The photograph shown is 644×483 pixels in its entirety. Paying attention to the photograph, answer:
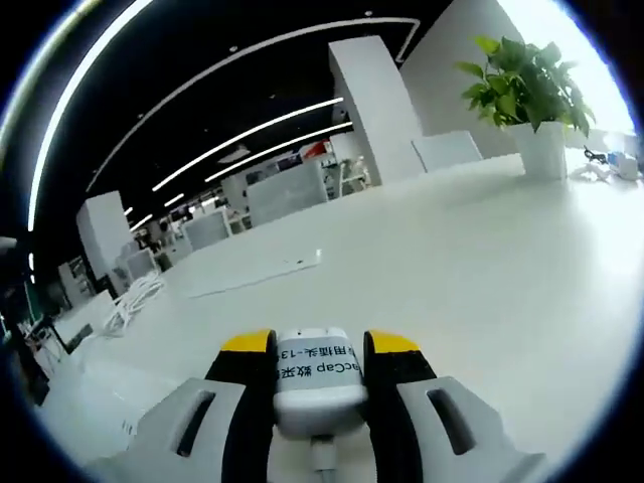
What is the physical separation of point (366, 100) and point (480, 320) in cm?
248.6

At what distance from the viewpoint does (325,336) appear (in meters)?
0.092

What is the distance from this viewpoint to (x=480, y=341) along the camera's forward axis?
0.306 ft

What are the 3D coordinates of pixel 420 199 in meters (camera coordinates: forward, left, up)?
(0.434, -0.221, 0.092)

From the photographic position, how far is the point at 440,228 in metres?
0.262

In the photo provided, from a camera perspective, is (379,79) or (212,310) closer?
(212,310)

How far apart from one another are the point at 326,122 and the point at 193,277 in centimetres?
417.4

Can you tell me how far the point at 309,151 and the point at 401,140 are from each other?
231.0 centimetres

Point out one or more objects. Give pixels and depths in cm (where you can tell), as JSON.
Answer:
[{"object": "white pot", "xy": [544, 154]}, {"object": "small white boxy charger", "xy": [319, 387], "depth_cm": 6.4}, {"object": "broad white desk", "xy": [483, 282], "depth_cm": 13.7}, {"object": "flat white sheet", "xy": [257, 277], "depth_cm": 32.3}]

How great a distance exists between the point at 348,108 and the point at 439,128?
1250mm

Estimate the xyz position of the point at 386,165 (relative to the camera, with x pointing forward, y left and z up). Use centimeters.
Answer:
(212.3, -71.0, 81.3)

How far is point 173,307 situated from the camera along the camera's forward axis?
31.0 cm

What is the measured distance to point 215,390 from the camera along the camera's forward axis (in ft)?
0.175

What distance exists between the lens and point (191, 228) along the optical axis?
61.76 inches

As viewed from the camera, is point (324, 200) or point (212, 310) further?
point (324, 200)

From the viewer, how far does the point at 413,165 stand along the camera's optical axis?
2086 millimetres

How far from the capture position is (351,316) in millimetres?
169
